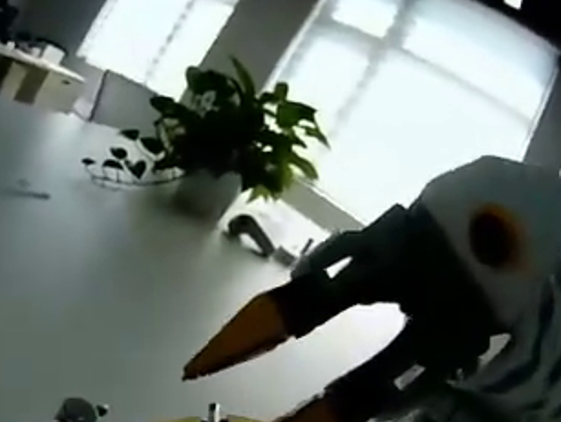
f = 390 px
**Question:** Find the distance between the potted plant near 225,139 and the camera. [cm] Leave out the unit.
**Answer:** 81.6

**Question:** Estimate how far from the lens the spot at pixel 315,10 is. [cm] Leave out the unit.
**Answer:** 266.5

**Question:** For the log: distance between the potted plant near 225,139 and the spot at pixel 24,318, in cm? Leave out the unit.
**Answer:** 61.7

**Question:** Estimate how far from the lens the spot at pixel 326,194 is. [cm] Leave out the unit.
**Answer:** 261.1

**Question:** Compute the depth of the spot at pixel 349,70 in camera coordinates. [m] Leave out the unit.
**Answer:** 2.621

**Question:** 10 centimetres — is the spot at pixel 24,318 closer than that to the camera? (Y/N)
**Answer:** N

